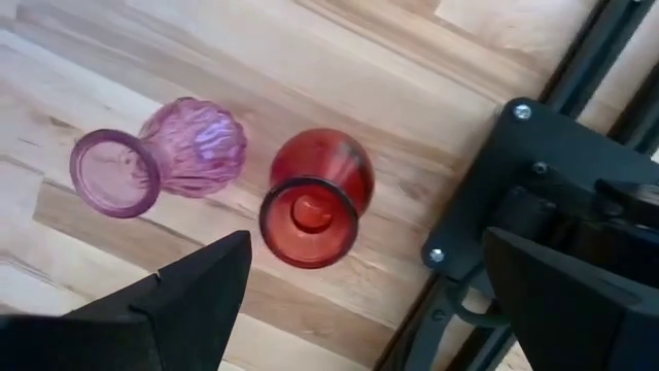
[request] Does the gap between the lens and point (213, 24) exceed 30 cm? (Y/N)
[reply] N
